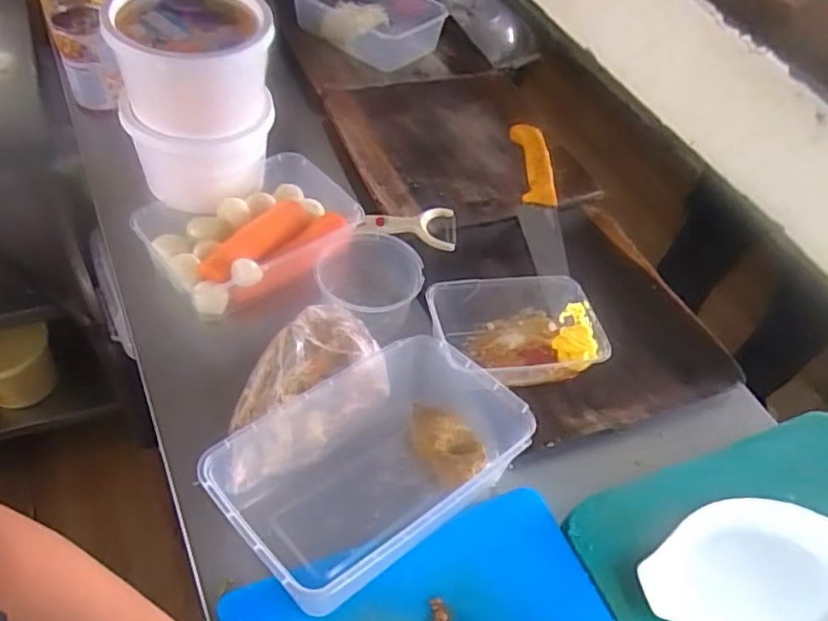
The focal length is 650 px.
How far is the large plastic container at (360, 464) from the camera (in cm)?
56.8
